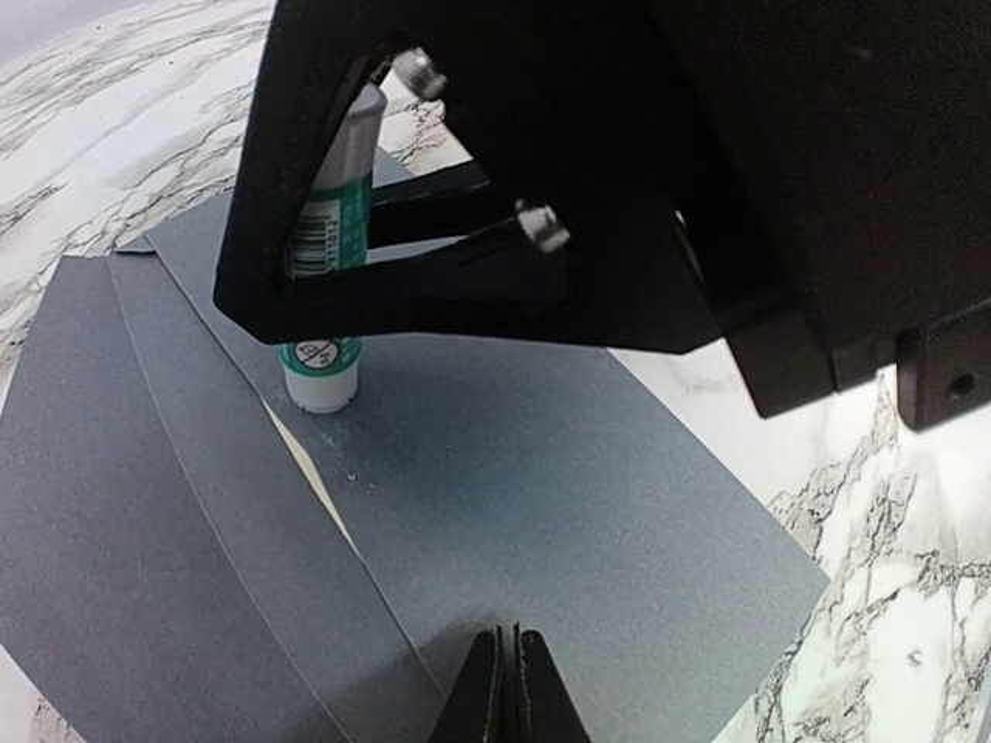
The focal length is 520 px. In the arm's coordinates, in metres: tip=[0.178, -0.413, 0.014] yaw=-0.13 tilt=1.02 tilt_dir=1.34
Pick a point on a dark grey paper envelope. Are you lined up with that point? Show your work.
Dark grey paper envelope: pixel (511, 480)
Going straight down, the gripper lands at: (506, 655)
Offset right in the picture ≈ 0.001 m
Offset up in the picture ≈ 0.039 m
Picture right, in the arm's axes = (cos(yaw), sin(yaw)) = (cos(-0.13), sin(-0.13)) = (0.992, -0.130)
Picture up, in the arm's axes = (-sin(yaw), cos(yaw)) = (0.130, 0.992)
Move = offset right * picture right + offset up * picture up = 0.001 * (0.992, -0.130) + 0.039 * (0.130, 0.992) = (0.006, 0.039) m
New position = tip + move = (0.178, -0.413) + (0.006, 0.039) = (0.184, -0.374) m
Length of the move = sqrt(0.006^2 + 0.039^2) = 0.039 m
Lined up (within 0.02 m)? 0.039 >= 0.02, so no
